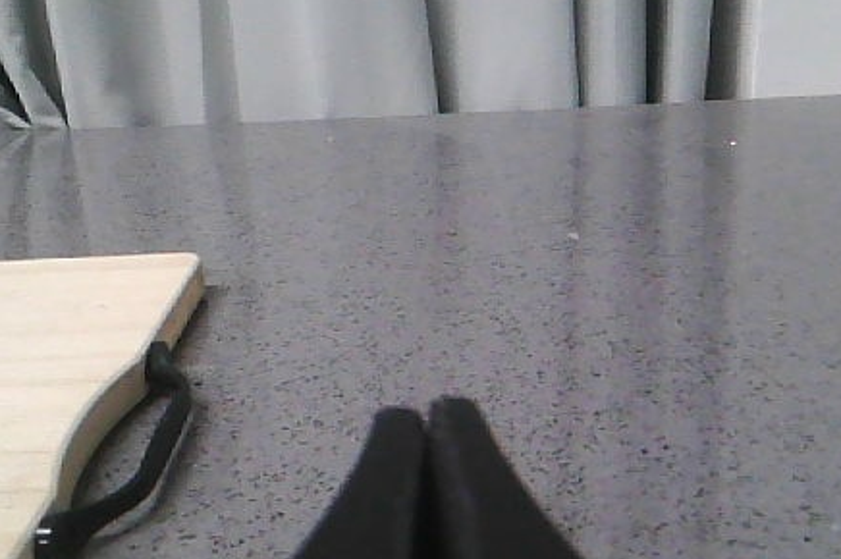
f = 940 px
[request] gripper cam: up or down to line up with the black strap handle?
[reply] Down
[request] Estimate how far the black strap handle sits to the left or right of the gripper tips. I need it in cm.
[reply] Left 10.0 centimetres
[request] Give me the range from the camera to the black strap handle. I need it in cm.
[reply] 25.7 centimetres
